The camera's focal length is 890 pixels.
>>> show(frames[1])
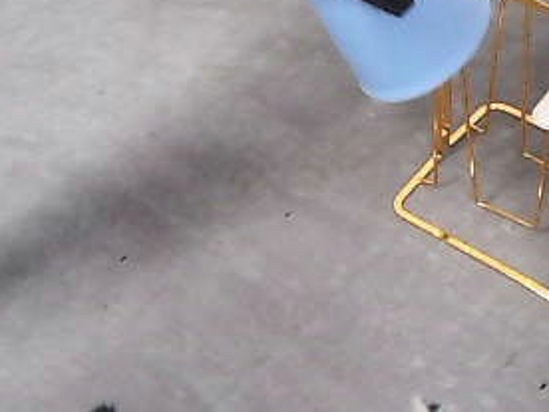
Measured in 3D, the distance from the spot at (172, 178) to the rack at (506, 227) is 25.0 cm.
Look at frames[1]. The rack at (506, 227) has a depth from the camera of 61.1 cm.
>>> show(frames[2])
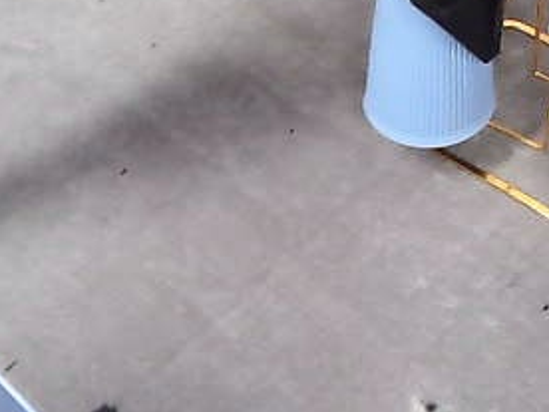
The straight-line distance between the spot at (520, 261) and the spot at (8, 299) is 32.8 cm.
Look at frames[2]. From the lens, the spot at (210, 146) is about 63.8 cm away.
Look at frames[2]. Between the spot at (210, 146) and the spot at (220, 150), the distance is 0.9 cm.
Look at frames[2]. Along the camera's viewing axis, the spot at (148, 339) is 55.4 cm out.
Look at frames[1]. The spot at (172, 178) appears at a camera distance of 68.4 cm.
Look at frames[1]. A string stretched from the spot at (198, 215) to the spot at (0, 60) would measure 27.1 cm.
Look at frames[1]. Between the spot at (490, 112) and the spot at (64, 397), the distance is 37.0 cm.
